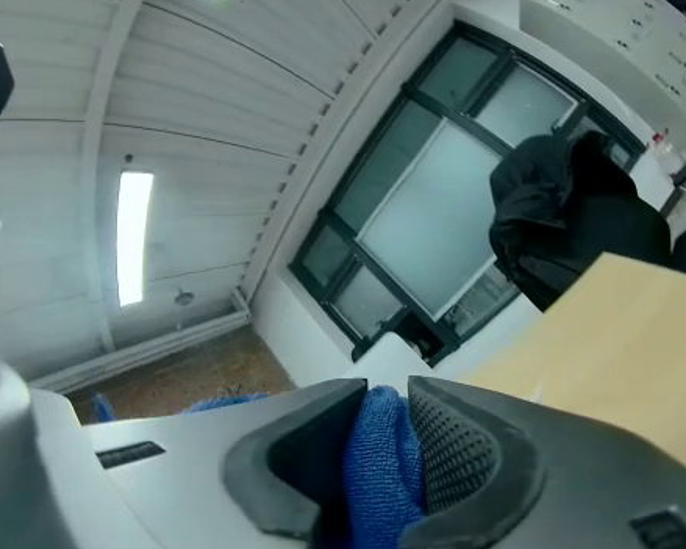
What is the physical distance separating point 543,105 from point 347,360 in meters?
3.395

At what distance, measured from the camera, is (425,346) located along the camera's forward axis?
252.4 centimetres

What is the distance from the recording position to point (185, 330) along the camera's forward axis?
2.714 meters

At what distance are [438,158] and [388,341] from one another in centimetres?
242.7

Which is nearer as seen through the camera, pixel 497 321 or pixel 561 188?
pixel 561 188

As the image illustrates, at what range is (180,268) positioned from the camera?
2453 mm

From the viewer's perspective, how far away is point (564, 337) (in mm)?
334

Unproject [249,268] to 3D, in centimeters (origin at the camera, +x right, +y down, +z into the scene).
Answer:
(-133.3, -8.2, 333.5)

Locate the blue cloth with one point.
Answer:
(380, 493)

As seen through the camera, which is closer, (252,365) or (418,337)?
(418,337)

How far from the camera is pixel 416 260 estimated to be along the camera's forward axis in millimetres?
2431

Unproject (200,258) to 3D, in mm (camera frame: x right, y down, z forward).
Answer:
(-1639, -165, 2596)

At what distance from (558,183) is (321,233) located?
283.1cm

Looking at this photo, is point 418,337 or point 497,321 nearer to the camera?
point 497,321

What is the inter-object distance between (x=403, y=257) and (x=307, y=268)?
4.933ft

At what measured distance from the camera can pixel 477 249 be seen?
2.052 metres

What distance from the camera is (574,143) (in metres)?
0.476

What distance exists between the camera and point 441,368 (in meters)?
2.281
